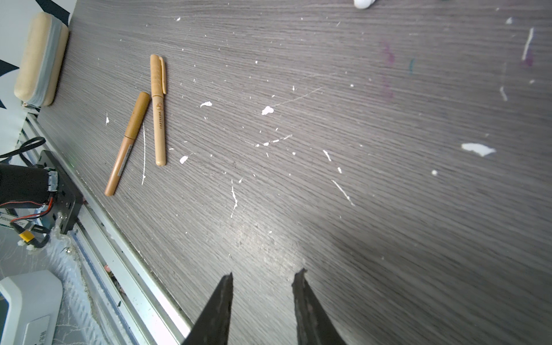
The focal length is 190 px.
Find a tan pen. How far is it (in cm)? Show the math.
Pixel: (140, 107)
Opposite edges: (108, 196), (146, 92)
Span in pixels = √((146 − 108)² + (196 − 92)²) = 111 px
Real span ≈ 13.8 cm
Depth = focal length × real span ÷ span in pixels = 190 × 13.8 ÷ 111 = 23.6 cm
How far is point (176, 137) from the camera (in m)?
0.220
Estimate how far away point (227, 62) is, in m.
0.201
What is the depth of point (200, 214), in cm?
18.9
